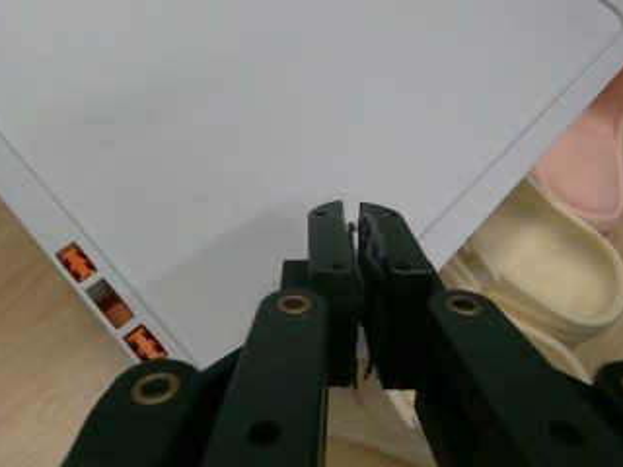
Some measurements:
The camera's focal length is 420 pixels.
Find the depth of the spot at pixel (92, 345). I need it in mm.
250mm

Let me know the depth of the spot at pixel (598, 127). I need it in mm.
361mm

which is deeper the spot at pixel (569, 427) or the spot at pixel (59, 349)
the spot at pixel (59, 349)

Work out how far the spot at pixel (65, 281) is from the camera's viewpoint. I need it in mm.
264mm

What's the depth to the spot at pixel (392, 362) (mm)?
82mm

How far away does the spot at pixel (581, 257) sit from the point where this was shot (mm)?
307mm

